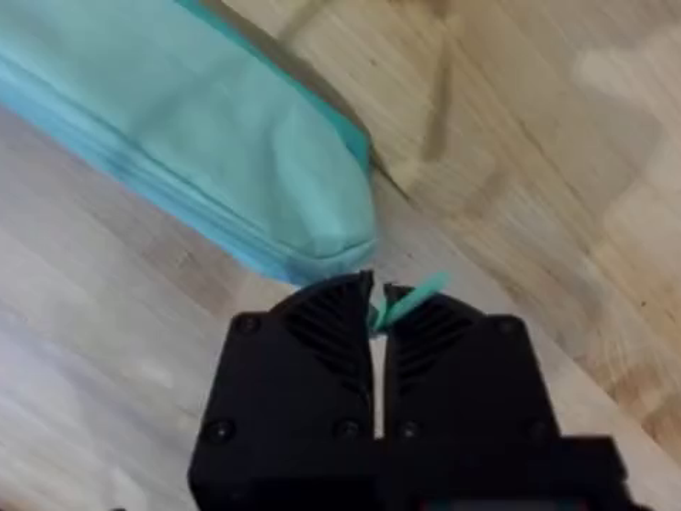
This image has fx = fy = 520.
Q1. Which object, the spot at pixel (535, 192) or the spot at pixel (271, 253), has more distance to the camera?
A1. the spot at pixel (535, 192)

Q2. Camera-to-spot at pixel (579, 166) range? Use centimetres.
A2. 25 centimeters

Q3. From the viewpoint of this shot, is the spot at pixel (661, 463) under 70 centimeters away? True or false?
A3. true

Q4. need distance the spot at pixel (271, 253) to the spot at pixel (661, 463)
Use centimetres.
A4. 29 centimeters

